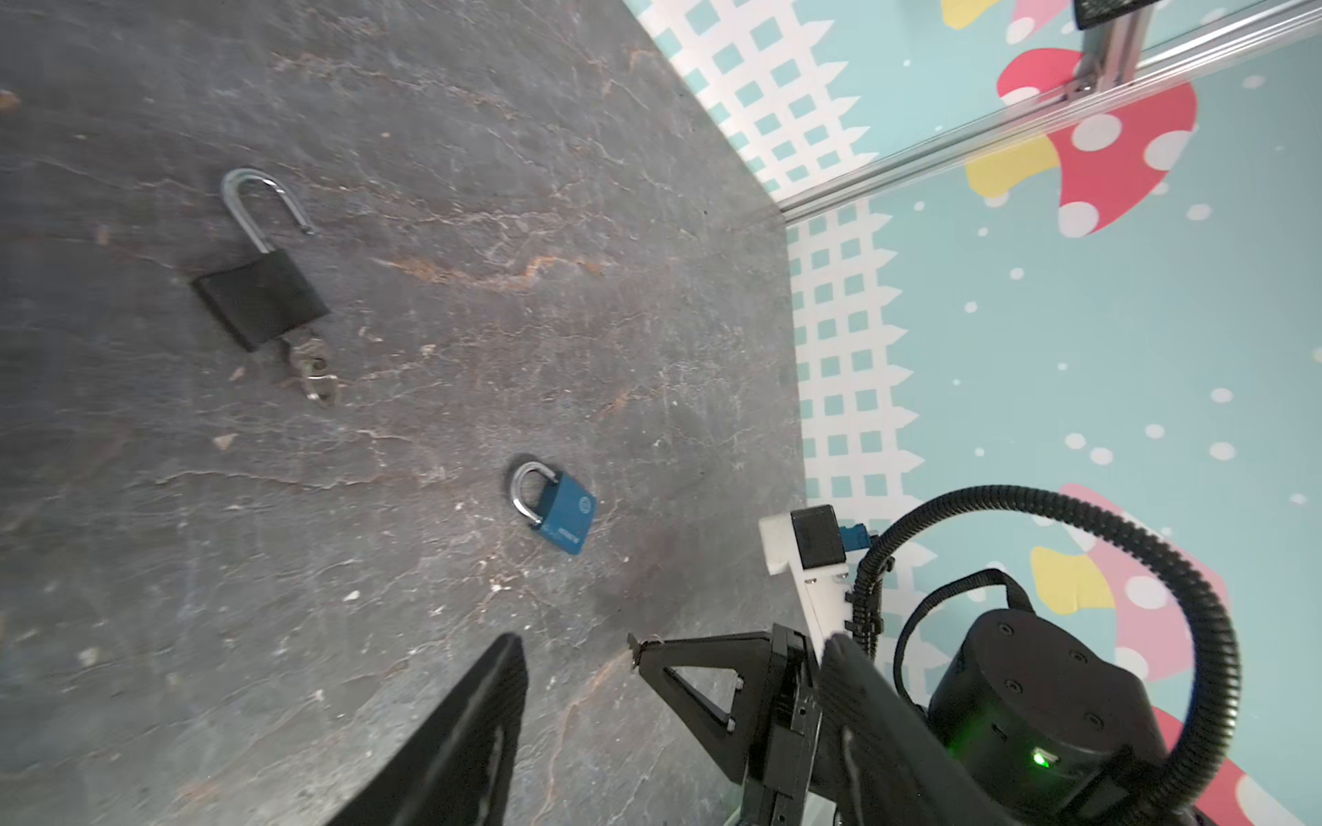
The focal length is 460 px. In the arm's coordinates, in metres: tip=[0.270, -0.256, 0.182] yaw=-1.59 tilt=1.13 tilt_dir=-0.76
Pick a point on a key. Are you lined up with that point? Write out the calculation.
Key: pixel (310, 372)
Going straight down, the gripper lands at: (316, 602)
Gap right in the picture ≈ -0.019 m
Gap up in the picture ≈ 0.088 m
Picture right, in the arm's axes = (cos(yaw), sin(yaw)) = (cos(-1.59), sin(-1.59)) = (-0.019, -1.000)
Picture up, in the arm's axes = (-sin(yaw), cos(yaw)) = (1.000, -0.019)
Move = gap right · picture right + gap up · picture up = -0.019 · (-0.019, -1.000) + 0.088 · (1.000, -0.019) = (0.088, 0.017) m
New position = tip + move = (0.270, -0.256) + (0.088, 0.017) = (0.358, -0.239) m
Length of the move = √(0.088² + 0.017²) = 0.090 m
Lined up (within 0.02 m)? 0.090 ≥ 0.02, so no
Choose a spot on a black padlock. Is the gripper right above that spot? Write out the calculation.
Black padlock: pixel (260, 286)
Going straight down, the gripper lands at: (316, 602)
Gap right in the picture ≈ -0.042 m
Gap up in the picture ≈ 0.112 m
Picture right, in the arm's axes = (cos(yaw), sin(yaw)) = (cos(-1.59), sin(-1.59)) = (-0.019, -1.000)
Picture up, in the arm's axes = (-sin(yaw), cos(yaw)) = (1.000, -0.019)
Move = gap right · picture right + gap up · picture up = -0.042 · (-0.019, -1.000) + 0.112 · (1.000, -0.019) = (0.113, 0.040) m
New position = tip + move = (0.270, -0.256) + (0.113, 0.040) = (0.383, -0.216) m
Length of the move = √(0.113² + 0.040²) = 0.120 m
Lined up (within 0.02 m)? 0.120 ≥ 0.02, so no
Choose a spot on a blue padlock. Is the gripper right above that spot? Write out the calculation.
Blue padlock: pixel (555, 508)
Going straight down, the gripper lands at: (316, 602)
Gap right in the picture ≈ 0.111 m
Gap up in the picture ≈ 0.039 m
Picture right, in the arm's axes = (cos(yaw), sin(yaw)) = (cos(-1.59), sin(-1.59)) = (-0.019, -1.000)
Picture up, in the arm's axes = (-sin(yaw), cos(yaw)) = (1.000, -0.019)
Move = gap right · picture right + gap up · picture up = 0.111 · (-0.019, -1.000) + 0.039 · (1.000, -0.019) = (0.037, -0.112) m
New position = tip + move = (0.270, -0.256) + (0.037, -0.112) = (0.307, -0.368) m
Length of the move = √(0.037² + (-0.112)²) = 0.118 m
Lined up (within 0.02 m)? 0.118 ≥ 0.02, so no
